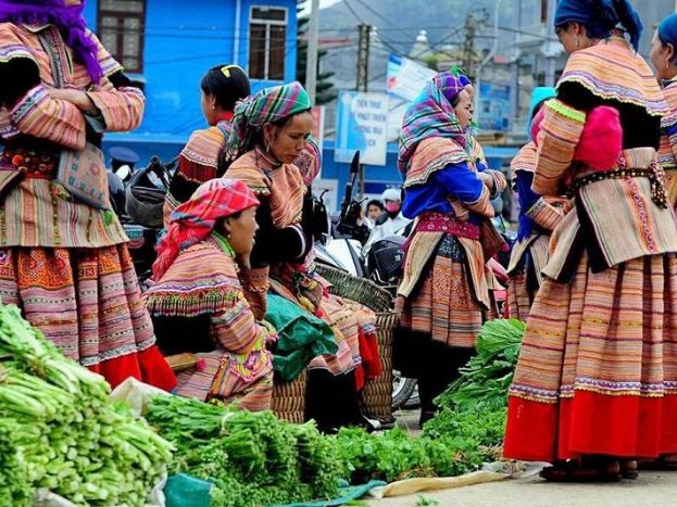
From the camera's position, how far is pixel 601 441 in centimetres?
1043

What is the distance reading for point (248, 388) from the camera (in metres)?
11.2

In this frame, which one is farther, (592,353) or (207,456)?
(592,353)

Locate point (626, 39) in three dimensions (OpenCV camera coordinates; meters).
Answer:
(1.30, -0.97, 11.10)

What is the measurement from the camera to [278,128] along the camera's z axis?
40.9 ft

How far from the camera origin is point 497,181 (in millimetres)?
15275

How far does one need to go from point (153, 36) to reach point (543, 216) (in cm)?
5492

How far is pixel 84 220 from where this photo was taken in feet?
33.5

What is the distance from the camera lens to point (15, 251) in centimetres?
998

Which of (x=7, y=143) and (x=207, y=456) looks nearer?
(x=207, y=456)

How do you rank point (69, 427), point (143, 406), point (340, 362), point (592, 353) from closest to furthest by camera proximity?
point (69, 427), point (143, 406), point (592, 353), point (340, 362)

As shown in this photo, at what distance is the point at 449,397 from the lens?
1378 centimetres

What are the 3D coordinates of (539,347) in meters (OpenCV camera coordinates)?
(0.88, 0.41, 10.70)

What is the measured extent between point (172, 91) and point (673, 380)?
5886 centimetres

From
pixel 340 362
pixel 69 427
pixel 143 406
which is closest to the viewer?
pixel 69 427

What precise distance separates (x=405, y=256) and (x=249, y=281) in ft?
10.5

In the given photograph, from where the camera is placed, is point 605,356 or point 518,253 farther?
point 518,253

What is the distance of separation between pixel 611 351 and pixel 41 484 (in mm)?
3987

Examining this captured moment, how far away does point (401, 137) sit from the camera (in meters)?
15.1

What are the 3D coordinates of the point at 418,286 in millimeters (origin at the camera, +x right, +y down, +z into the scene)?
(487, 197, 14875)

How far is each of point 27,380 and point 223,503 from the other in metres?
0.98

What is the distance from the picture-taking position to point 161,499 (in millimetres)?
8001

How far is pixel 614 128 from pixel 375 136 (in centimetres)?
5431
